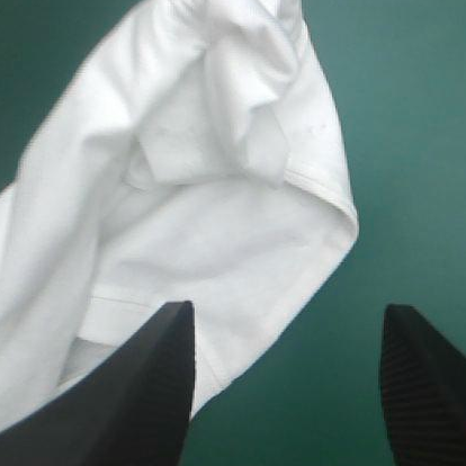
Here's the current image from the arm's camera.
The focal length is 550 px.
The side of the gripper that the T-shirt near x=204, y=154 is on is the left.
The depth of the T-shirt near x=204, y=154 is 206 millimeters.
